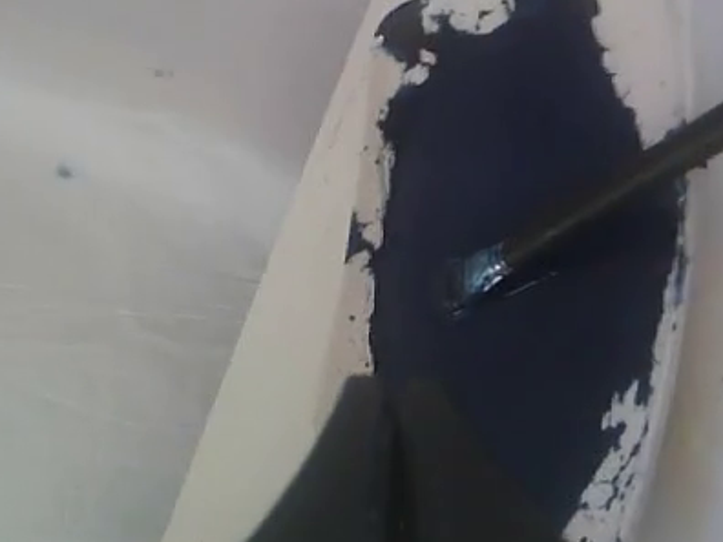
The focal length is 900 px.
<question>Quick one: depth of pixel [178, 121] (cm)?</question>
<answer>I'd estimate 67.7 cm.</answer>
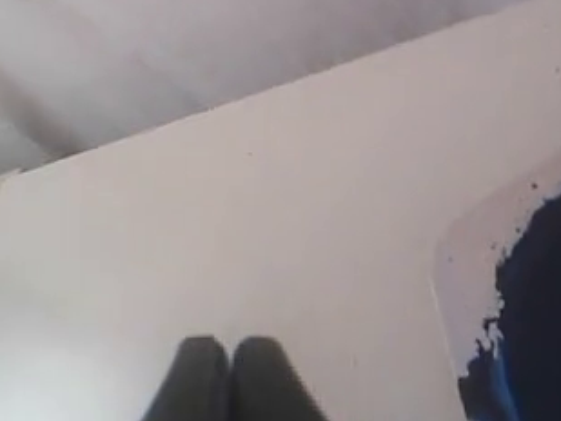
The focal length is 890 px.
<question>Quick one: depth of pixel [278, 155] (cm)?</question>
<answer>I'd estimate 80.6 cm.</answer>
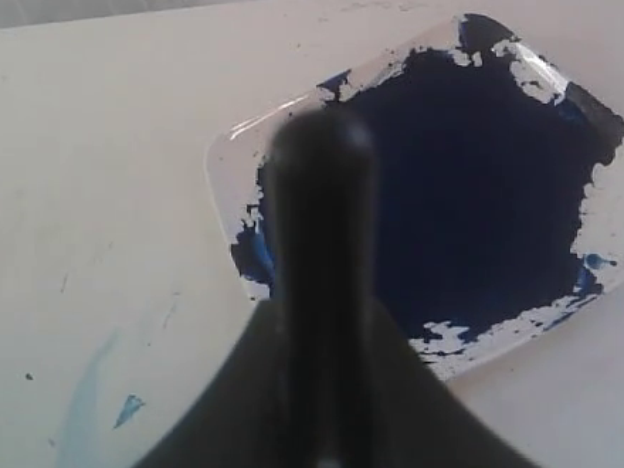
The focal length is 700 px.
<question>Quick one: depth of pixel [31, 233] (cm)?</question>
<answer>I'd estimate 52.5 cm.</answer>
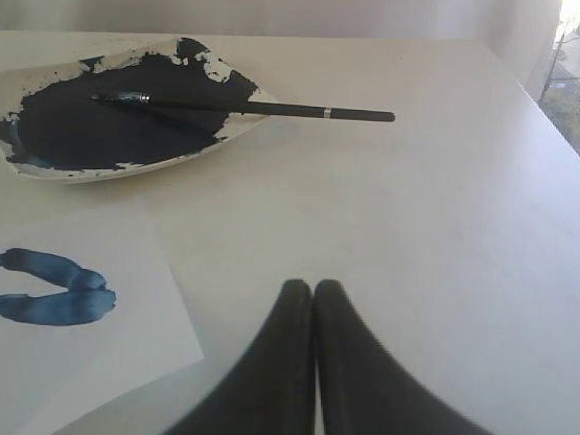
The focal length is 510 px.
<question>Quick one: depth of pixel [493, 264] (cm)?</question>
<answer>I'd estimate 36.7 cm.</answer>
